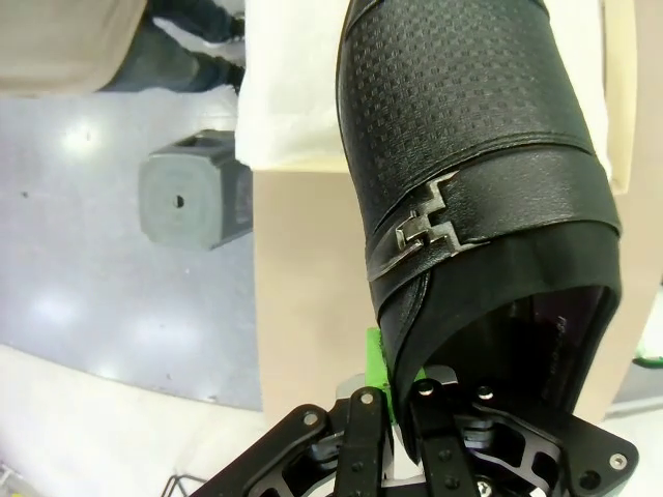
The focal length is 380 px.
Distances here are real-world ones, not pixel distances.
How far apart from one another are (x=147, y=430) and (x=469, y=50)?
2314 millimetres

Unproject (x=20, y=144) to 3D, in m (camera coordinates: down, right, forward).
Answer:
(-0.544, -1.538, 1.329)

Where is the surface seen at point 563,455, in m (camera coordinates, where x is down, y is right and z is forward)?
(0.049, 0.056, 0.071)

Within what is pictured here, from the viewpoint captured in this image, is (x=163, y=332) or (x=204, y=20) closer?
(x=204, y=20)

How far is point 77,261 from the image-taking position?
1.525m

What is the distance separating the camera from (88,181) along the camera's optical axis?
137.8cm

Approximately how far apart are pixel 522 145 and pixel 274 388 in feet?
1.651

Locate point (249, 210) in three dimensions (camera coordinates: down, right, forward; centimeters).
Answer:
(-13.0, -24.4, 107.4)

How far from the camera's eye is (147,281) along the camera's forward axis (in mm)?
1521

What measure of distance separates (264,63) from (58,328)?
2.136 meters

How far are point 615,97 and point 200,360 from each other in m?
1.761

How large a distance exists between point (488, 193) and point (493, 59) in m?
0.046

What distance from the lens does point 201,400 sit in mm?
1736

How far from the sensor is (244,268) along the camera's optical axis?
145.5cm

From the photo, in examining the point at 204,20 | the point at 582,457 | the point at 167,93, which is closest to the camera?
the point at 582,457

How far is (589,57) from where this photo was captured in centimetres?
32.1

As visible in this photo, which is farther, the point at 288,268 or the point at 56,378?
the point at 56,378

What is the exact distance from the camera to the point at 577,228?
85mm

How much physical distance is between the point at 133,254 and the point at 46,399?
1503mm

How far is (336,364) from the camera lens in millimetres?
498

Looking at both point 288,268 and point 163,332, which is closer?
point 288,268

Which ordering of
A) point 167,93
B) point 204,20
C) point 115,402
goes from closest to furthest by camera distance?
point 204,20 < point 167,93 < point 115,402

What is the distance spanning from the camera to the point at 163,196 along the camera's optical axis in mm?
947
